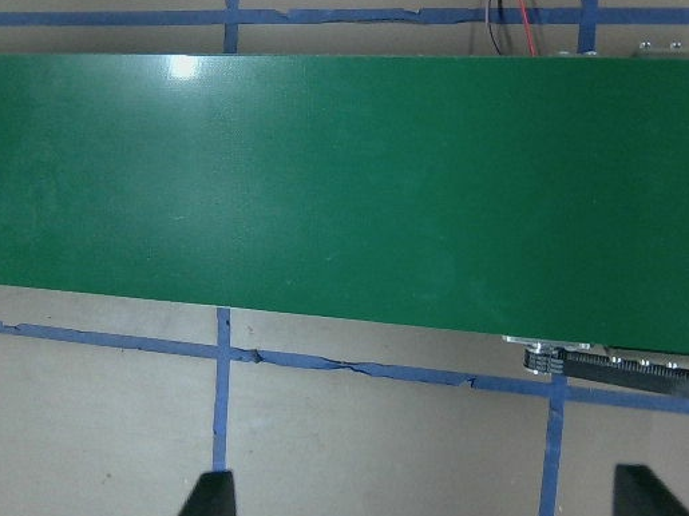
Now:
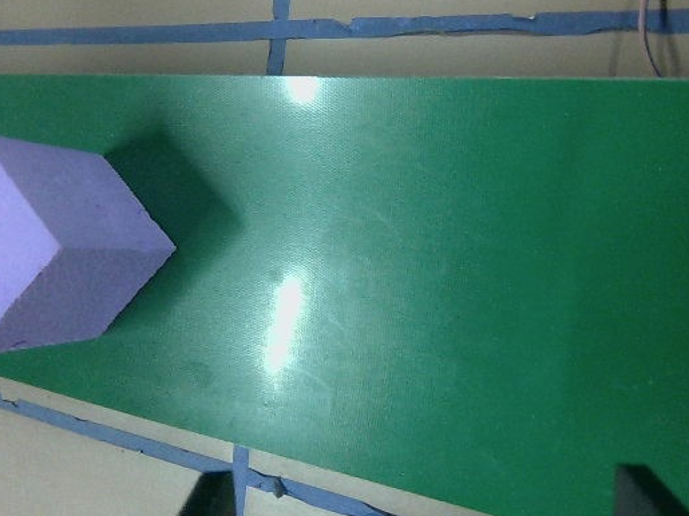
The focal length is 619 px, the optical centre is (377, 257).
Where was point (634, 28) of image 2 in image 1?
[483, 20]
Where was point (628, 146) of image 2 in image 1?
[481, 98]
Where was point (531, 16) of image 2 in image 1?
[417, 10]
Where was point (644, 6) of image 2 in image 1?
[488, 6]
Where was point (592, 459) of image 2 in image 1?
[470, 283]
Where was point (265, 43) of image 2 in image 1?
[221, 27]
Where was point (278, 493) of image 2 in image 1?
[256, 361]
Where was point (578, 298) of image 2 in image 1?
[458, 191]
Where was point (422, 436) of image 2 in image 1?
[369, 285]
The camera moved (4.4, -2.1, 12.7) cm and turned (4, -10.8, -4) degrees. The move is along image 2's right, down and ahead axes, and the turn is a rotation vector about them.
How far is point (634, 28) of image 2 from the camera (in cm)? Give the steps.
In image 1: (483, 20)
Lens distortion: small
Corrected for the turn = (483, 20) rotated by (-4, 10.8, 4) degrees = (620, 69)
Disparity in y = 69 − 28 = 41 px
Pixels from centre = 69 − 257 = -188 px
Depth = (focal length × move down − pixels from centre × move ahead) ÷ disparity = (619 × (-2.1) − (-188) × 12.7) ÷ 41 = (-1299.9 − (-2387.6)) ÷ 41 = 1087.7 ÷ 41 = 26.5 cm
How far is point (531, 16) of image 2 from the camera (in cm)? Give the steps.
In image 1: (417, 10)
Lens distortion: small
Corrected for the turn = (417, 10) rotated by (-4, 10.8, 4) degrees = (550, 59)
Disparity in y = 59 − 16 = 43 px
Pixels from centre = 59 − 257 = -198 px
Depth = (focal length × move down − pixels from centre × move ahead) ÷ disparity = (619 × (-2.1) − (-198) × 12.7) ÷ 43 = (-1299.9 − (-2514.6)) ÷ 43 = 1214.7 ÷ 43 = 28.2 cm
